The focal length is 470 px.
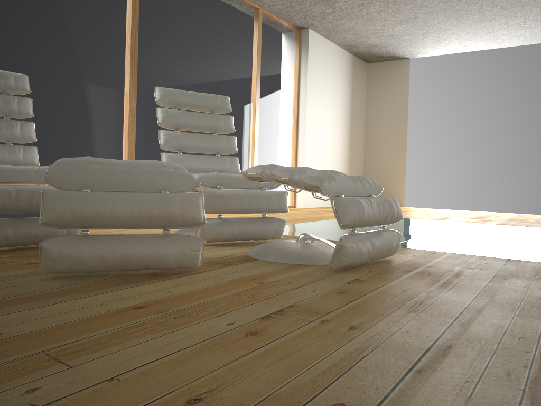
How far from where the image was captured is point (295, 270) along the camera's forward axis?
1896 mm

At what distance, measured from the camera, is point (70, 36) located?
3.58 meters

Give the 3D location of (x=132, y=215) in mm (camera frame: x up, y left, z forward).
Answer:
(-94, 487, 1655)

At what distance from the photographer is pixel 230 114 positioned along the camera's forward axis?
524 cm

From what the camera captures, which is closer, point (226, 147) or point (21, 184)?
point (21, 184)

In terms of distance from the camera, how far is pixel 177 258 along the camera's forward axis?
1.72 m

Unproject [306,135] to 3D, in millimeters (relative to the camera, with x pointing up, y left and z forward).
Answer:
(729, -487, 6401)

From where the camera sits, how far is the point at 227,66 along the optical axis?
5178 mm

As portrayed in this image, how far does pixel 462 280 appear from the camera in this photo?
1.80m

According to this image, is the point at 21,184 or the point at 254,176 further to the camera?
the point at 21,184

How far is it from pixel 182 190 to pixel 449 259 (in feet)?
4.47

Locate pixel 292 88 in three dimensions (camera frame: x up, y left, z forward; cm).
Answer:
(137, -30, 634)

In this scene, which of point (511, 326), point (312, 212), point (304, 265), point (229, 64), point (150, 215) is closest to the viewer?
point (511, 326)

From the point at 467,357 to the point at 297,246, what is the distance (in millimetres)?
1228

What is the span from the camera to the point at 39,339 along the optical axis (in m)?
1.01

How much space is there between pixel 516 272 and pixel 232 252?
4.18 feet

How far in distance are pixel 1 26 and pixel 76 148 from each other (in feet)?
3.20

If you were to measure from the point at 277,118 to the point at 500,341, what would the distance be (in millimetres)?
5141

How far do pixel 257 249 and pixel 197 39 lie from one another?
3.18 meters

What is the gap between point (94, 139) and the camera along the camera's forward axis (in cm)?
379

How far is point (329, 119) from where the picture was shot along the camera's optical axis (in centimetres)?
698

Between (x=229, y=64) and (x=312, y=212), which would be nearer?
(x=229, y=64)

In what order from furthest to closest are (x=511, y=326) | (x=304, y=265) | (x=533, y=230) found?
1. (x=533, y=230)
2. (x=304, y=265)
3. (x=511, y=326)
